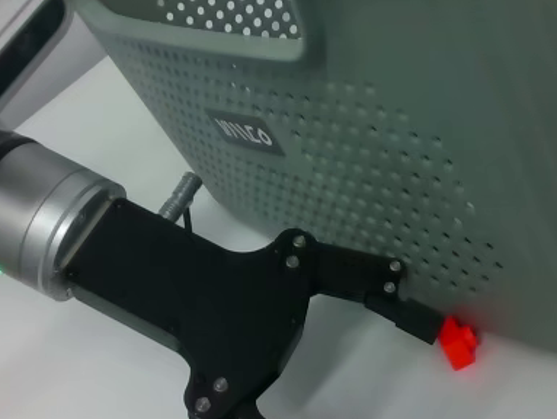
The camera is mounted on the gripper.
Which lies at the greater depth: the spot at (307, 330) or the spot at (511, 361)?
spot at (307, 330)
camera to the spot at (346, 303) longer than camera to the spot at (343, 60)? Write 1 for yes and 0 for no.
1
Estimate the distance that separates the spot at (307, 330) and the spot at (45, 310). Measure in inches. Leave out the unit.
8.5
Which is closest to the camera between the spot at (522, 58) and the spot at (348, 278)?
spot at (522, 58)
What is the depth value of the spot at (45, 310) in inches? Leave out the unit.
22.8
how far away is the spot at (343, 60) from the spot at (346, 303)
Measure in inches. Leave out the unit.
7.2
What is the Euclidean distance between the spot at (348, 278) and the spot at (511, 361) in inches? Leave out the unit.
3.0
